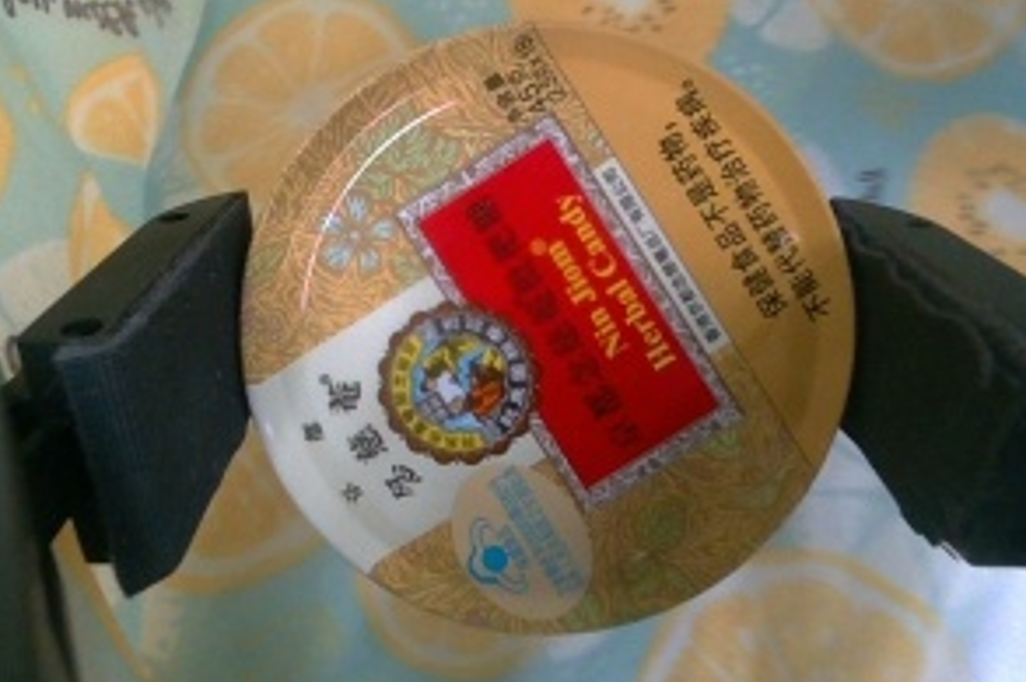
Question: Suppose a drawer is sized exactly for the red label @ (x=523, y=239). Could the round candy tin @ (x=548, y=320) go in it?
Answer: No

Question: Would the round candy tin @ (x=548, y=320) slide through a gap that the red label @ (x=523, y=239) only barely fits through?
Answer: No

